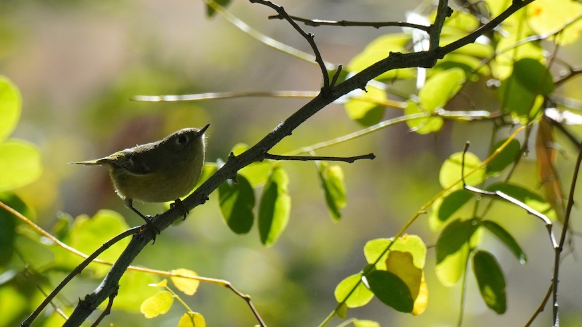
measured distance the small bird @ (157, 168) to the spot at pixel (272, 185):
5.9 inches.
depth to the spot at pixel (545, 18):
23.4 inches.
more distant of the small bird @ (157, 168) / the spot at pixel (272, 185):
The small bird @ (157, 168).
